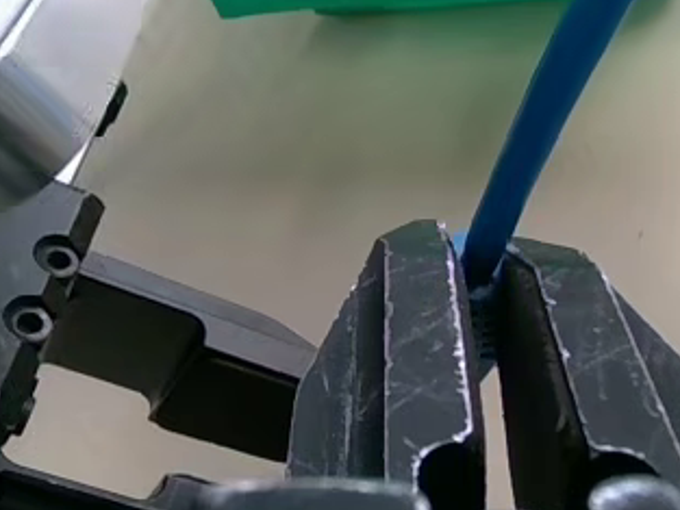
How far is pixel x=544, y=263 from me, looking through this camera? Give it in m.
That's 0.088 meters.

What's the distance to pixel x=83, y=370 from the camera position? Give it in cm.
Depth: 13.3 centimeters.

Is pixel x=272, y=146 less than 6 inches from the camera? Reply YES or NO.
NO

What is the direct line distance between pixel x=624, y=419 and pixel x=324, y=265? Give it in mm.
That's roughly 125 millimeters.

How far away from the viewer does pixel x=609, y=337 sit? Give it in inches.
It's about 3.0 inches away.

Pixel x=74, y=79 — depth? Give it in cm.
Estimated at 7.0 centimeters.

